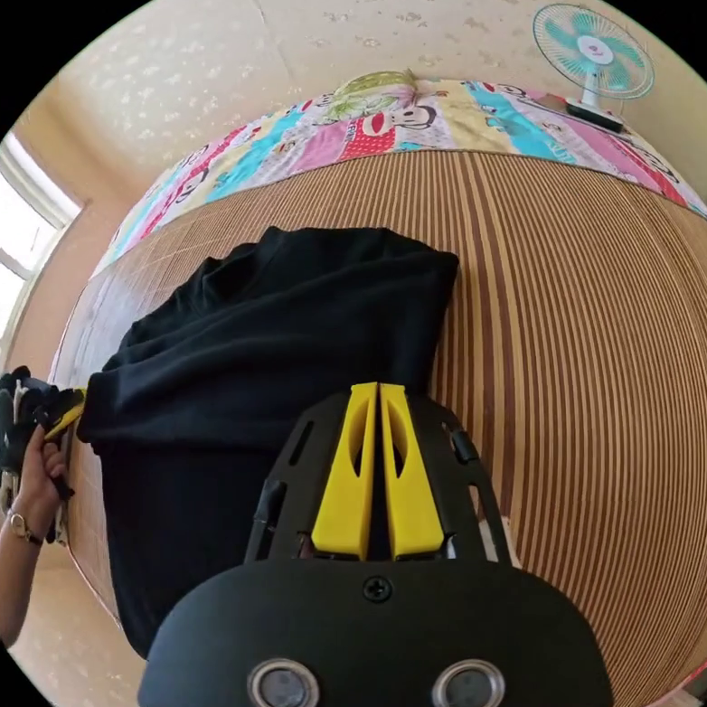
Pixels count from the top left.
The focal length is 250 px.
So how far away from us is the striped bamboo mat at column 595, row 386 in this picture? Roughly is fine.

13 centimetres

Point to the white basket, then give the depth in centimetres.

I can't see the white basket here.

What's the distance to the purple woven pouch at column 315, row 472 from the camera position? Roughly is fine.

I'd need a view that shows the purple woven pouch, and this one doesn't.

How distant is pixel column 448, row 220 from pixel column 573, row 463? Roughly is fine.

23 centimetres

